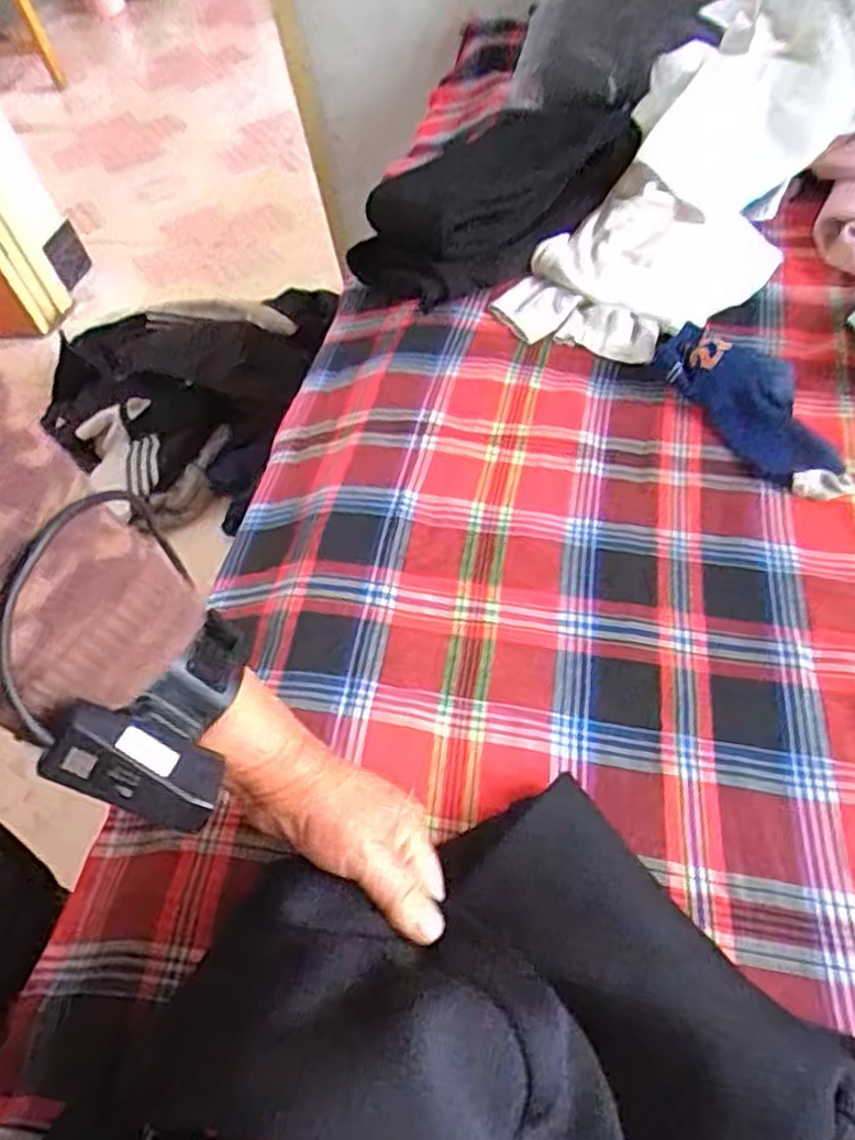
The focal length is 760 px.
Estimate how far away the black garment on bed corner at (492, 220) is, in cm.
79.6
